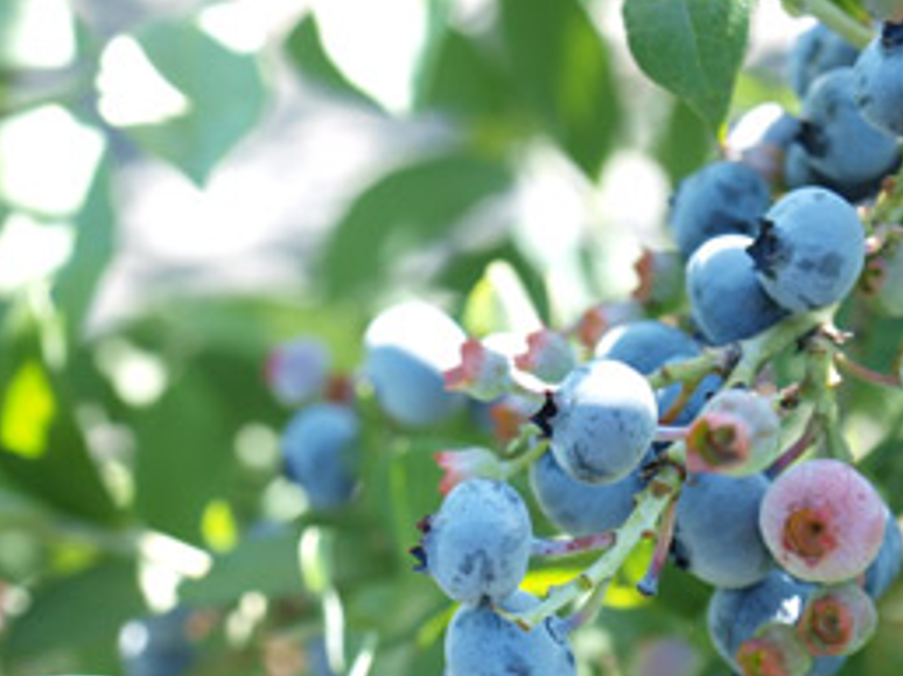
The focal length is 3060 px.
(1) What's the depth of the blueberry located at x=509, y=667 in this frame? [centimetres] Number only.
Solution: 28.9
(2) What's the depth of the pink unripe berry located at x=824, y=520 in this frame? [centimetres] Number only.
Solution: 28.9
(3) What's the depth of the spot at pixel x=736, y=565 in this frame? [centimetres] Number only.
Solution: 30.1
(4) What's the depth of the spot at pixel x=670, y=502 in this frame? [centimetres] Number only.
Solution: 29.8
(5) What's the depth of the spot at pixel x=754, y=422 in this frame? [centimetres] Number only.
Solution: 28.4
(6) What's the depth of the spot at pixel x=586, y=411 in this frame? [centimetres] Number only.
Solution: 28.3
